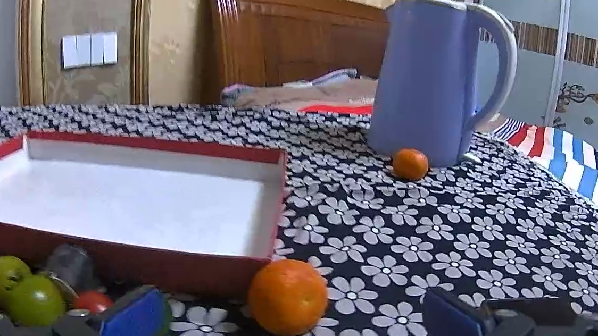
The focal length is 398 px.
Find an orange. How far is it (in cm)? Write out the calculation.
Position in the image: (287, 296)
Endpoints: (261, 328), (313, 267)
Span in the image = √((313 - 261)² + (328 - 267)²) = 80 px
Actual span ≈ 4.4 cm
Depth = focal length × actual span / span in the image = 398 × 4.4 / 80 = 21.9 cm
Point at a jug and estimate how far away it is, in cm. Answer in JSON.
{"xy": [438, 85], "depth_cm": 49.3}
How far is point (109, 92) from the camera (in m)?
1.106
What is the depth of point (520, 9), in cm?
280.8
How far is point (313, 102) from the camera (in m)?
1.259
